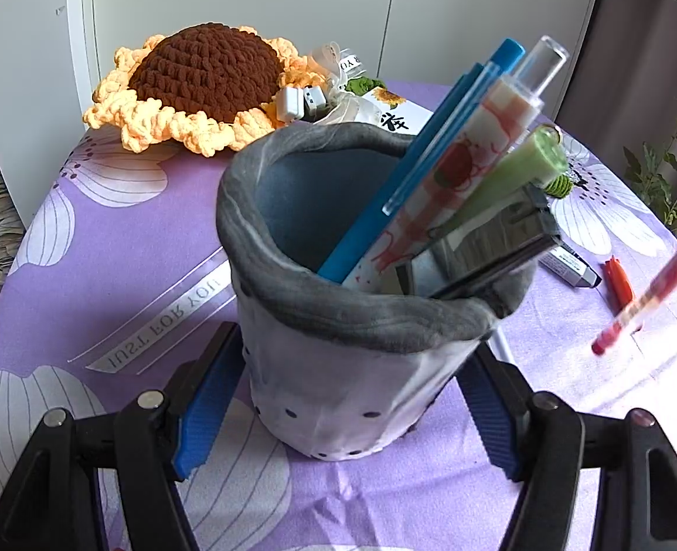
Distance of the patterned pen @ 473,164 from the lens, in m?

Roughly 0.065 metres

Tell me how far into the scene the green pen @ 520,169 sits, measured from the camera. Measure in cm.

Roughly 6.2 centimetres

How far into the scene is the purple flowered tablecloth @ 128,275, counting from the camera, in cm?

Roughly 16.9 centimetres

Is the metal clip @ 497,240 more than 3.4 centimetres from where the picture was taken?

Yes

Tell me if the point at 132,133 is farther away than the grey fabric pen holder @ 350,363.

Yes

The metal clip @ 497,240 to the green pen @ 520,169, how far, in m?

Roughly 0.016 metres

